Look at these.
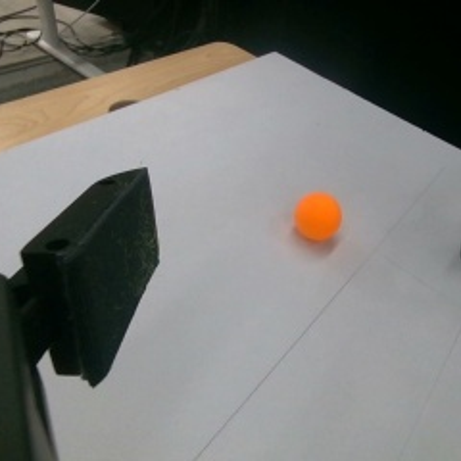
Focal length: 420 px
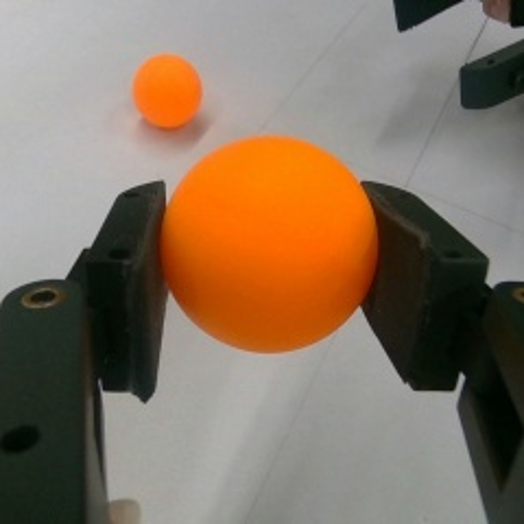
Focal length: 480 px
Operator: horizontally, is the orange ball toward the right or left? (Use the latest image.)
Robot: left
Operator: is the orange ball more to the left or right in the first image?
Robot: right
